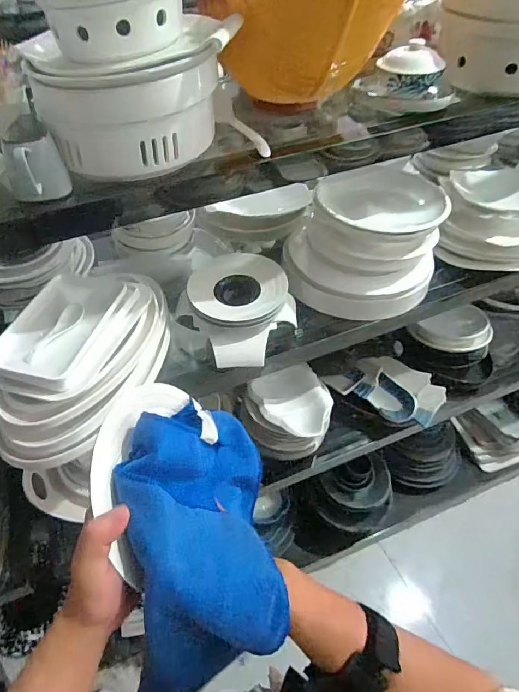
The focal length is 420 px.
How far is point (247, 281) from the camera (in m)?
0.832
